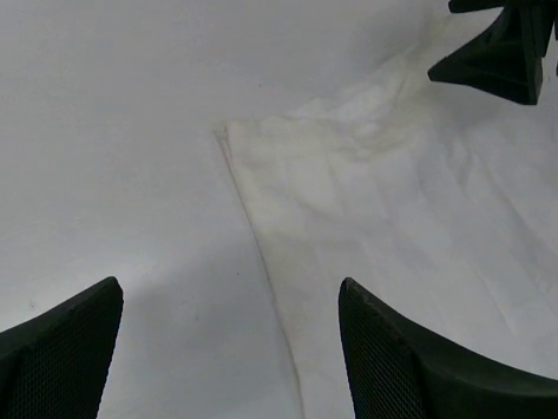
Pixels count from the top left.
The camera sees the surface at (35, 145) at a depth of 37 centimeters.
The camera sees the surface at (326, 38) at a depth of 47 centimeters.
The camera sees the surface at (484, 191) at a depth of 47 centimeters.
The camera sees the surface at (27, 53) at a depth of 39 centimeters.
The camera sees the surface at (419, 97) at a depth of 48 centimeters.
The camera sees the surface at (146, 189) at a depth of 39 centimeters.
